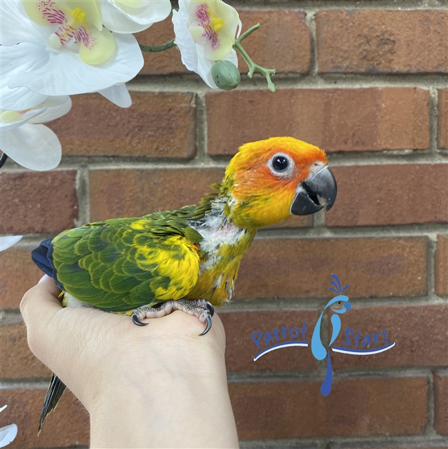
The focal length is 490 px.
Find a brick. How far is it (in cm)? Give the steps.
Location: (319, 118)
Edge pixels: (208, 118), (427, 118)
Apparent size = 427 − 208 = 219 px
Physical size ≈ 18.9 cm
Depth = focal length × physical size / apparent size = 490 × 18.9 / 219 = 42.3 cm
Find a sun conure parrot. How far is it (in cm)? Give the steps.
Location: (186, 241)
Edge pixels: (65, 305), (326, 162)
Apparent size = √((326 − 65)² + (305 − 162)²) = 298 px
Physical size ≈ 20.5 cm
Depth = focal length × physical size / apparent size = 490 × 20.5 / 298 = 33.7 cm
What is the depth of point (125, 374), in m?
0.291
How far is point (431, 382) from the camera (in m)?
0.440
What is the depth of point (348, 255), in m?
0.437
